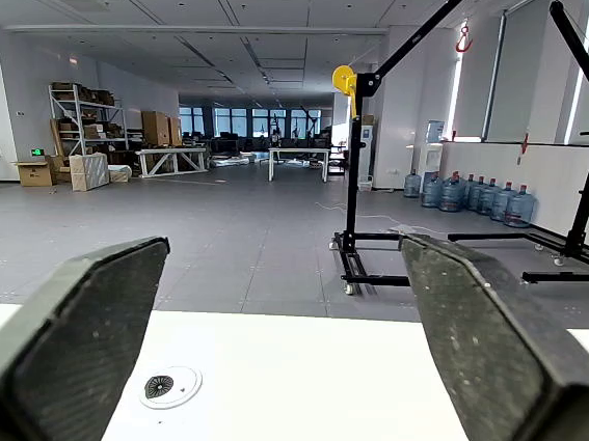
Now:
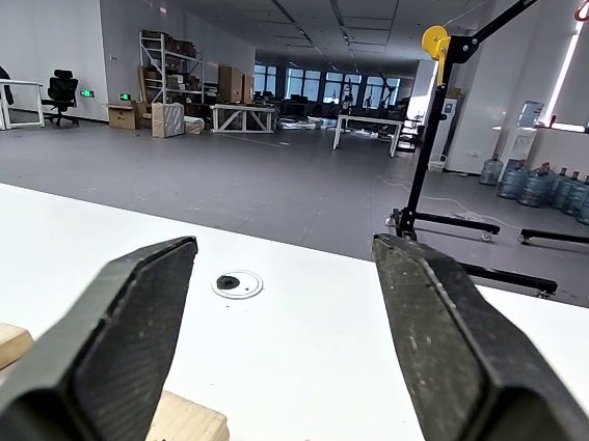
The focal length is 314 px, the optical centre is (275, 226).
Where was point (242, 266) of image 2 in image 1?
[178, 358]
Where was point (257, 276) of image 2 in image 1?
[195, 369]
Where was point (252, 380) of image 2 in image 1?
out of view
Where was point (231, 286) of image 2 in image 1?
[163, 391]
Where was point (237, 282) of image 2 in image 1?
[170, 383]
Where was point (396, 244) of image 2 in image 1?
on the gripper
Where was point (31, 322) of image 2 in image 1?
out of view
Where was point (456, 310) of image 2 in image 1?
on the gripper
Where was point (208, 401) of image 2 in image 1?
out of view
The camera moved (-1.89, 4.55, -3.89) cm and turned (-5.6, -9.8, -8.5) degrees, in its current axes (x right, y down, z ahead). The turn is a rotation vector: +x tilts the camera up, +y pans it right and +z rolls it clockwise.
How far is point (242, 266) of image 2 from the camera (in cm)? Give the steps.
Same point in image 1: (178, 358)
Lens distortion: small
Corrected for the turn = (178, 358) rotated by (5.6, 9.8, 8.5) degrees = (222, 308)
Shift in y = 308 - 266 = 42 px
Pixels from centre = 308 - 226 = 82 px
Depth = (focal length * move down - pixels from centre * move ahead) / shift = (314 * 4.55 - 82 * (-3.89)) / 42 = (1428.7 - (-318.98)) / 42 = 1747.68 / 42 = 41.6 cm
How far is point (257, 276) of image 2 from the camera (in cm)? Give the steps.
Same point in image 1: (195, 369)
Lens distortion: small
Corrected for the turn = (195, 369) rotated by (5.6, 9.8, 8.5) degrees = (235, 321)
Shift in y = 321 - 276 = 45 px
Pixels from centre = 321 - 226 = 95 px
Depth = (focal length * move down - pixels from centre * move ahead) / shift = (314 * 4.55 - 95 * (-3.89)) / 45 = (1428.7 - (-369.55)) / 45 = 1798.25 / 45 = 40.0 cm
